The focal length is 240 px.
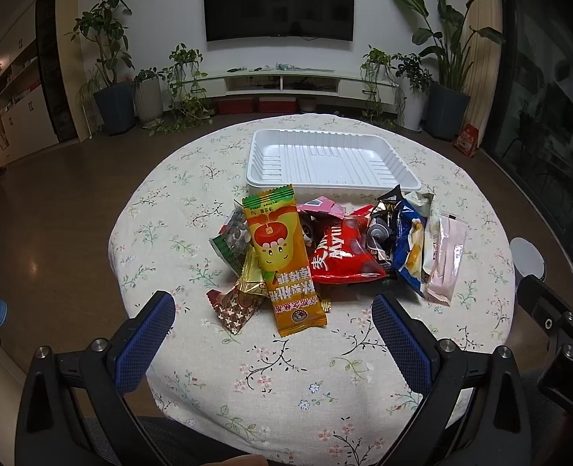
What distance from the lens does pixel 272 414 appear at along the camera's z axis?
0.500ft

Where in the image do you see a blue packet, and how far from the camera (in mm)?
[408, 249], 235 mm

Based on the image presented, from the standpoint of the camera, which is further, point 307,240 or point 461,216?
point 461,216

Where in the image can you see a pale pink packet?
[445, 261]

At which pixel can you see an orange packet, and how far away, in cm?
(281,257), 20.0 cm

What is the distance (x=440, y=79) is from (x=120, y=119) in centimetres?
326.6

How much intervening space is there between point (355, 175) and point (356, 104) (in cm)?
210.2

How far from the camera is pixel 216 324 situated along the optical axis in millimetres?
214

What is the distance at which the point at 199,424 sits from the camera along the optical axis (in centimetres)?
15.7

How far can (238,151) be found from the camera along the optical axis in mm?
465

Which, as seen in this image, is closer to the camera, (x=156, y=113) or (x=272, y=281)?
(x=272, y=281)

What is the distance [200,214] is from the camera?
0.325m

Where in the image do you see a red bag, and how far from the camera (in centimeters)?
(343, 257), 21.0 centimeters

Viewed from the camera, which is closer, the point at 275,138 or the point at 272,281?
the point at 272,281

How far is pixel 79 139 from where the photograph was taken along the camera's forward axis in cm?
193.6

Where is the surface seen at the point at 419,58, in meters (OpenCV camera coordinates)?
(1.324, -1.659, 1.572)

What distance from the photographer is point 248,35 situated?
5.132 feet

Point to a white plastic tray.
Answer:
(331, 164)

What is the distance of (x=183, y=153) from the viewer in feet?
1.530

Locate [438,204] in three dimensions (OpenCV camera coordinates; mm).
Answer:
(261, -46, 348)

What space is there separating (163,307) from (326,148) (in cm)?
46.3

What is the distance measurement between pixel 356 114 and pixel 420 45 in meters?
1.112
